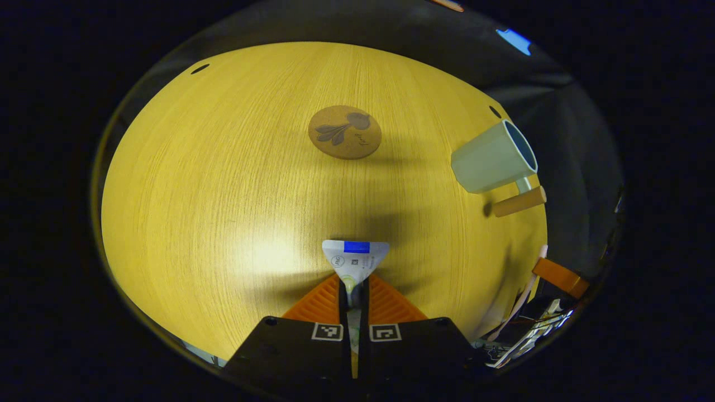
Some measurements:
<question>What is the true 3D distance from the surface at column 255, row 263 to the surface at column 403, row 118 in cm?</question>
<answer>25.8</answer>
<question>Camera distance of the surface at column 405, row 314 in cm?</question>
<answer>8.1</answer>
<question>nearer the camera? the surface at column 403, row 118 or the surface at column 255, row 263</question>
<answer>surface at column 255, row 263</answer>
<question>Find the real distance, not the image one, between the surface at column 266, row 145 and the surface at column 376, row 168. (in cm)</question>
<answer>11.7</answer>
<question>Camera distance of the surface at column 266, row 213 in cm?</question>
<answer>14.2</answer>
